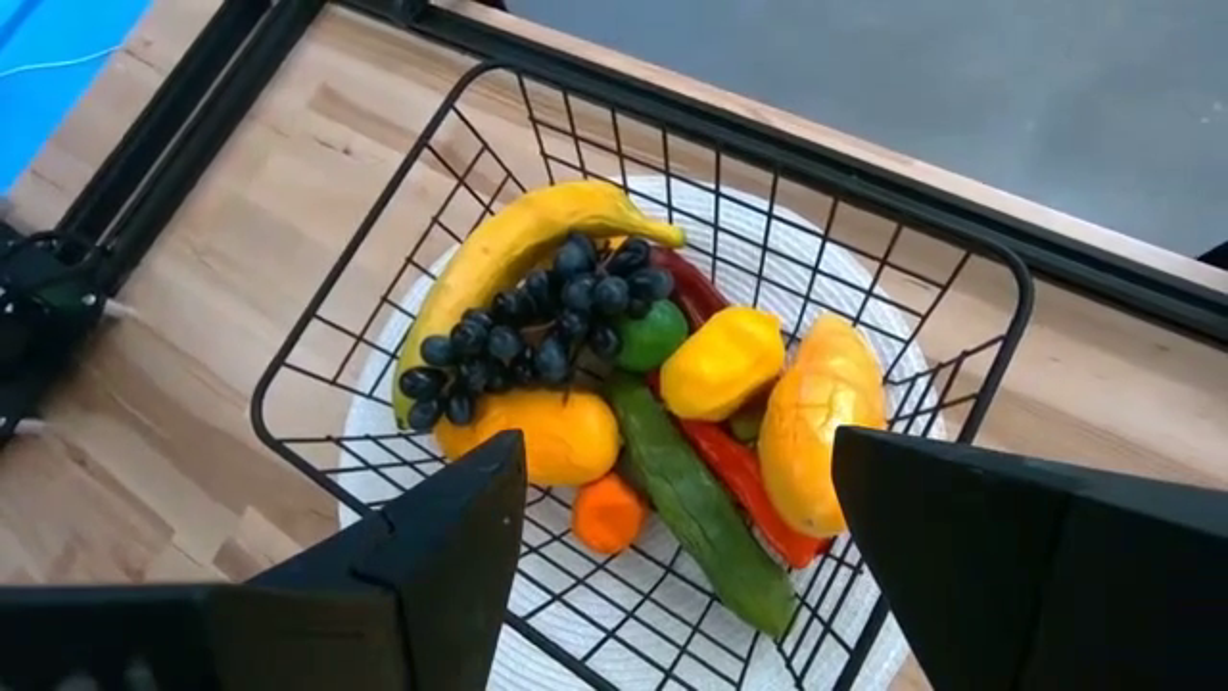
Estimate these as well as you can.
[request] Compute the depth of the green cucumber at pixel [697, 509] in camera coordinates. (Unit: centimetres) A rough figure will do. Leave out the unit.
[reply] 32
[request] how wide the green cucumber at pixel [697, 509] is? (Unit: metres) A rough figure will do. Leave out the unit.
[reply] 0.04
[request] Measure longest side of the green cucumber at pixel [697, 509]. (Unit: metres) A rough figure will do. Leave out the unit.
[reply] 0.16
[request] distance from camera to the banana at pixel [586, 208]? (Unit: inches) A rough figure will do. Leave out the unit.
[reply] 13
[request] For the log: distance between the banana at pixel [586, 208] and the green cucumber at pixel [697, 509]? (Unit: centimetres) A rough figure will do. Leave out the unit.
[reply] 17
